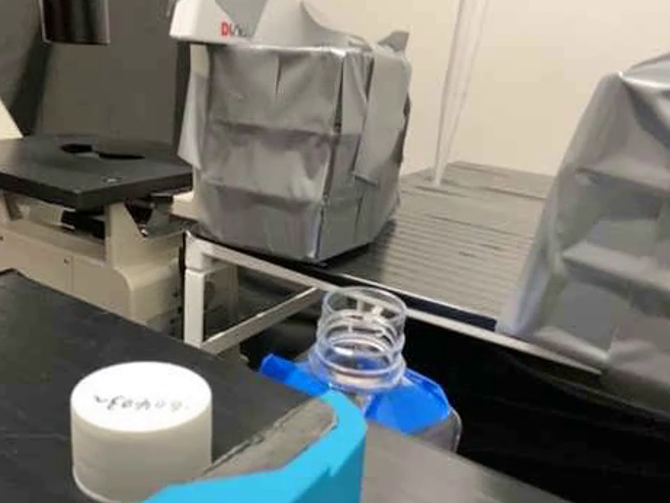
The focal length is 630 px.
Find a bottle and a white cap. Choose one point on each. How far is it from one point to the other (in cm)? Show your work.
Bottle: pixel (353, 359), depth: about 25.2 cm
White cap: pixel (141, 413), depth: about 16.4 cm
Difference in the image plane: about 6.6 cm
Depth difference = 25.2 - 16.4 = 8.8 cm
Distance = sqrt(difference in the image plane^2 + depth difference^2) = sqrt(6.6^2 + 8.8^2) = 11.0 cm
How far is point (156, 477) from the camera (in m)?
0.164
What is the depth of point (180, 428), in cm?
16.2
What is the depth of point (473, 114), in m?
0.998
